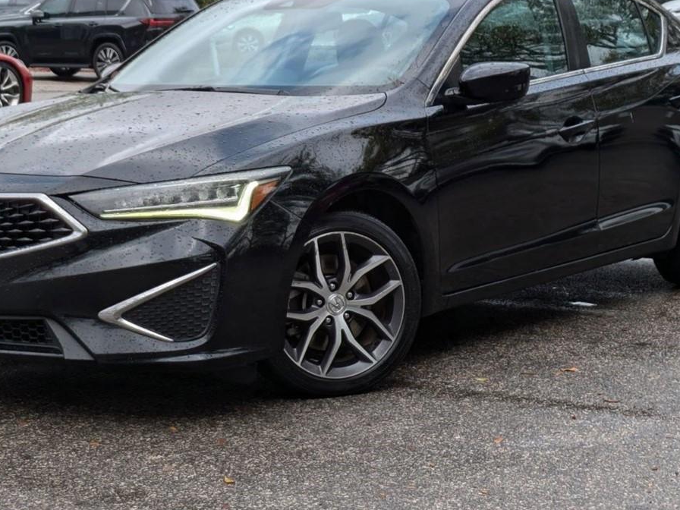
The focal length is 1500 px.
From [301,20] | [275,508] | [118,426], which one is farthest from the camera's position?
[301,20]

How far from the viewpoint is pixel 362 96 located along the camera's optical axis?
19.0 feet

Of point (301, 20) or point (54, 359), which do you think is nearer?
point (54, 359)

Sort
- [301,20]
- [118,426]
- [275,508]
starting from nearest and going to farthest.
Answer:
[275,508]
[118,426]
[301,20]

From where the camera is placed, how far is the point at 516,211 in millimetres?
6195

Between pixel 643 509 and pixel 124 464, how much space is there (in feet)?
5.22

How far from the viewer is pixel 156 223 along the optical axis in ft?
16.4

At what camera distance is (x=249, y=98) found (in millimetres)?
5853

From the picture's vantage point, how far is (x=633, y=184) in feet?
22.6

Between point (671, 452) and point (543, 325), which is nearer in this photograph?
point (671, 452)

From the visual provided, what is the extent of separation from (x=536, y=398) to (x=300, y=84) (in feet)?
5.10

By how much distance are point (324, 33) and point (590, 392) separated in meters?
1.87

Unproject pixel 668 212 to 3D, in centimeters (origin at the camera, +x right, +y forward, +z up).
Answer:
(155, 713, 20)

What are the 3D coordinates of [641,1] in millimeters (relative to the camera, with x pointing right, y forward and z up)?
(1486, 7385, 1250)

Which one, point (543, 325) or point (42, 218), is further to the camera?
point (543, 325)

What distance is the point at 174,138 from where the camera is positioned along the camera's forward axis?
208 inches

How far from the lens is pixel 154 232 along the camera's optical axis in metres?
4.99

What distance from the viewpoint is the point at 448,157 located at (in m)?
5.86

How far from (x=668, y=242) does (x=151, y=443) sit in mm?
3179

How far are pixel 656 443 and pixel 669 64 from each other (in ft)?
9.24

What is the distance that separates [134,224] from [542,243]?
6.80 feet

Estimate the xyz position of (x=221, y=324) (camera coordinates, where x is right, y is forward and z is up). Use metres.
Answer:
(-0.40, 5.07, -0.23)

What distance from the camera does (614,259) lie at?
688 centimetres
